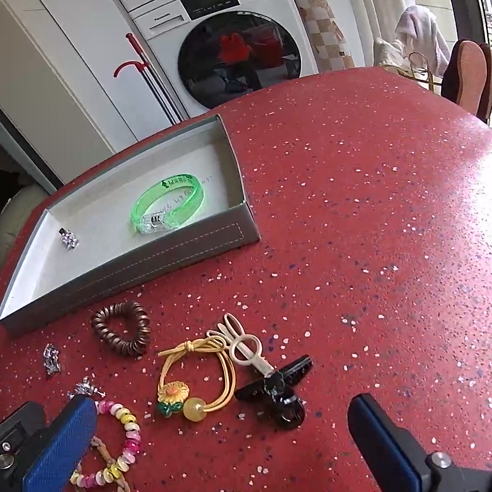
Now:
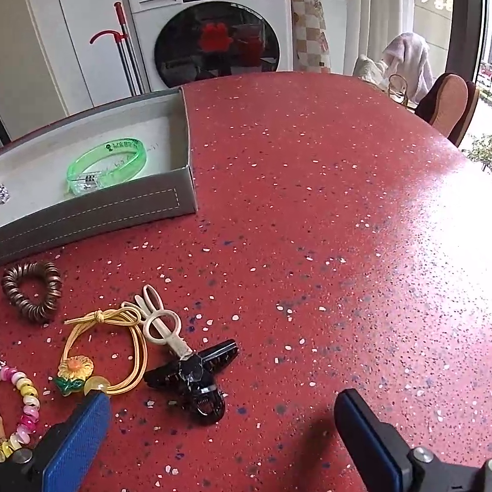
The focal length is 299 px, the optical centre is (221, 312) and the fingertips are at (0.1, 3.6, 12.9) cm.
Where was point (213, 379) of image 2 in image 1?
[293, 390]
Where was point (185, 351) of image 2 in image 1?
[268, 369]
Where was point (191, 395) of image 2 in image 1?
[276, 406]
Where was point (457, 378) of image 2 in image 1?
out of view
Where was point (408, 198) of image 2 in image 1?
[448, 193]
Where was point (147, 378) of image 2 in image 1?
[237, 395]
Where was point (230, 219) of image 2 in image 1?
[290, 243]
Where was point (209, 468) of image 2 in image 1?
[294, 465]
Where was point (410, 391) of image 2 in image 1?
[463, 382]
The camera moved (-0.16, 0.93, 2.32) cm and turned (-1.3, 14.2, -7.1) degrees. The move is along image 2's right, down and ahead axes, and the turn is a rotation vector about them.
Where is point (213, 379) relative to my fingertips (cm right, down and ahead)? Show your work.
Same point in image 1: (293, 390)
Lens distortion: small
Corrected for the turn = (293, 390) rotated by (1.3, -14.2, 7.1) degrees = (208, 385)
Shift in y = 385 − 379 = 6 px, too small to triangulate
Estimated depth ≈ 11.6 cm
Right of the camera = (x − centre x) × depth / focal length = (213 − 221) × 11.6 / 299 = -0.3 cm
Down from the camera = (y − centre y) × depth / focal length = (379 − 312) × 11.6 / 299 = 2.6 cm
From the fingertips = (right, down, depth) − fingertips = (-0.3, 2.6, 11.6) − (0.1, 3.6, 12.9) = (-0.4, -1.0, -1.3) cm
Would closing now pinch that exact spot? maybe
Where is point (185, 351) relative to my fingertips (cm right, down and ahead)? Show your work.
Same point in image 1: (268, 369)
Lens distortion: too large to triangulate
Estimated depth ≈ 13.0 cm
Right of the camera = (x − centre x) × depth / focal length = (185 − 221) × 13.0 / 299 = -1.6 cm
Down from the camera = (y − centre y) × depth / focal length = (351 − 312) × 13.0 / 299 = 1.7 cm
From the fingertips = (right, down, depth) − fingertips = (-1.6, 1.7, 13.0) − (0.1, 3.6, 12.9) = (-1.7, -1.9, 0.1) cm
Would closing now pinch that exact spot? no
